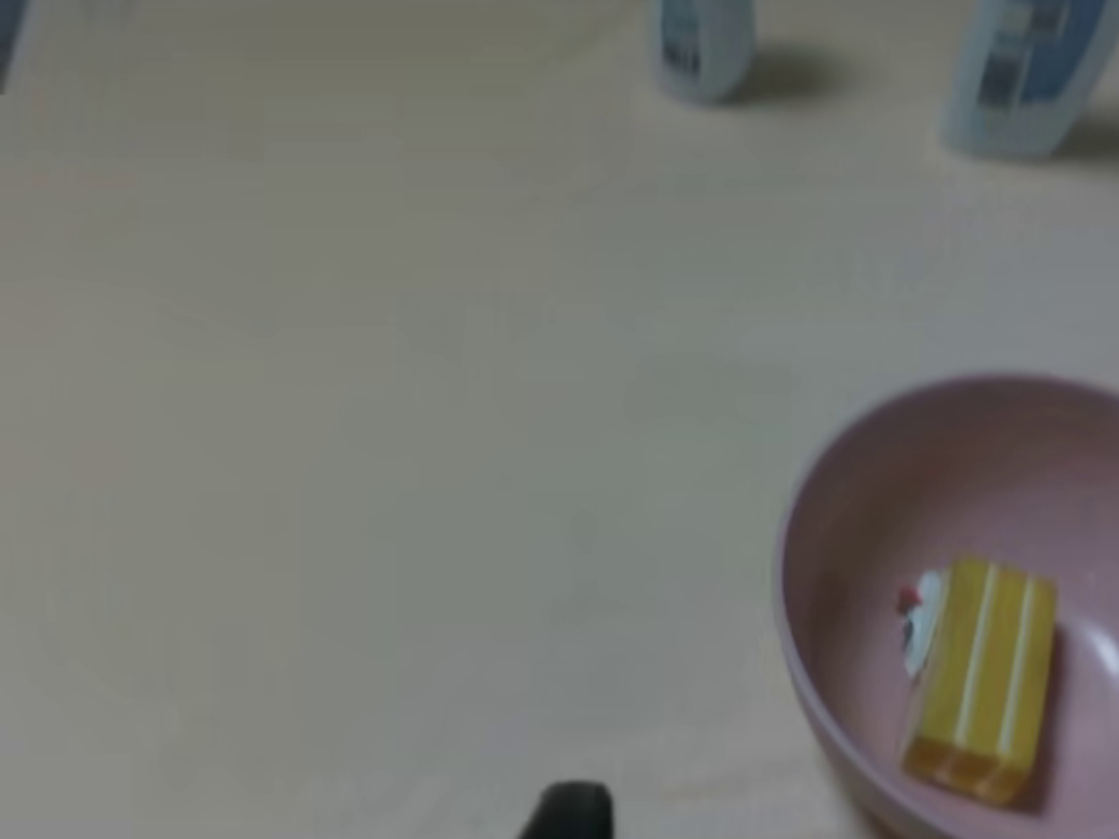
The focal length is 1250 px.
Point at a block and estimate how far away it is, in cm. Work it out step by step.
Location: (979, 675)
Endpoints: (960, 794), (986, 561)
Span in the image = sqrt((986 - 960)^2 + (794 - 561)^2) = 234 px
Real span ≈ 7.2 cm
Distance from the camera = focal length * real span / span in the image = 1250 * 7.2 / 234 = 38.5 cm
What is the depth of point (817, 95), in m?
0.58
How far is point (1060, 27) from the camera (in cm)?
49.8
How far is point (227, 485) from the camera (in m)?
0.45
